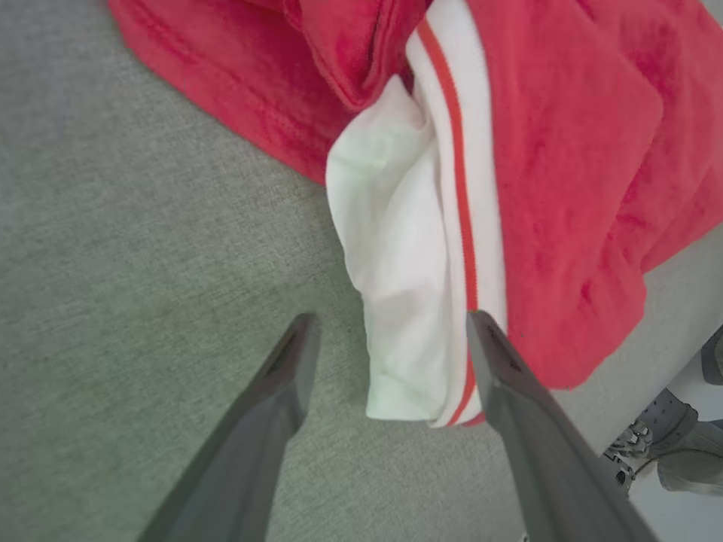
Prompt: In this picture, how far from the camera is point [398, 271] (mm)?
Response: 120 millimeters

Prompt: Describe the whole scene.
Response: A crumpled red and white piece of fabric, possibly a garment, lies on a grey-green surface. Two dark gripper fingers reach in from the bottom of the view, on either side of the fabric's white end. Some dark and pale equipment with a cable is partly visible at the lower right.

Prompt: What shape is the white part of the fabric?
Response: It is a long, narrow strip with a roughly straight end.

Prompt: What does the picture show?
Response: It shows a gripper's two fingers above a rumpled red and white cloth item on a grey-green surface.

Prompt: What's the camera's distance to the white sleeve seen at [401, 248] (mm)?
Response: 121 millimeters

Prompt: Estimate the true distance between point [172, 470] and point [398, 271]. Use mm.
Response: 104 millimeters

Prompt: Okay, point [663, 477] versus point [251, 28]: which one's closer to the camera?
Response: Point [251, 28]

